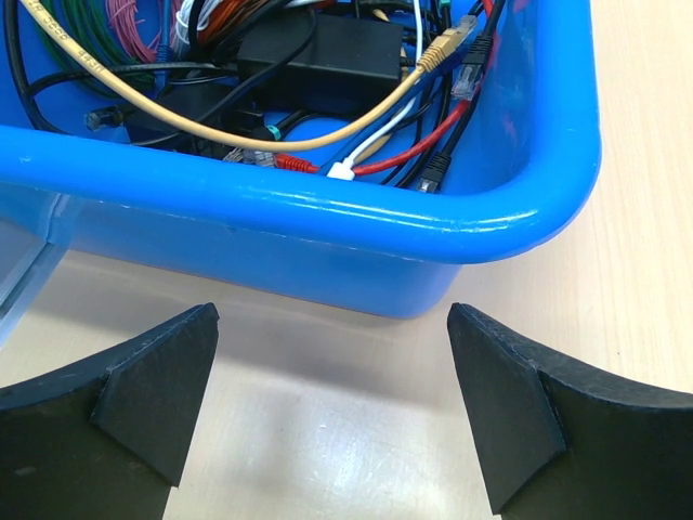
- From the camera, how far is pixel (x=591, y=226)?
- 241 mm.
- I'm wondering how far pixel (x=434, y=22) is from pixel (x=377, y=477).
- 301 mm.
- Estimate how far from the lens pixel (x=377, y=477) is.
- 184 mm.
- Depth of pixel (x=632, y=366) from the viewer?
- 200 mm.
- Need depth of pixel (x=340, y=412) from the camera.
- 199 mm.
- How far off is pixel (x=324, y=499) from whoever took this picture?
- 180 mm.
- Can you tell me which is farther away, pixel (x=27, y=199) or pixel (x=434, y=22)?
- Pixel (x=434, y=22).
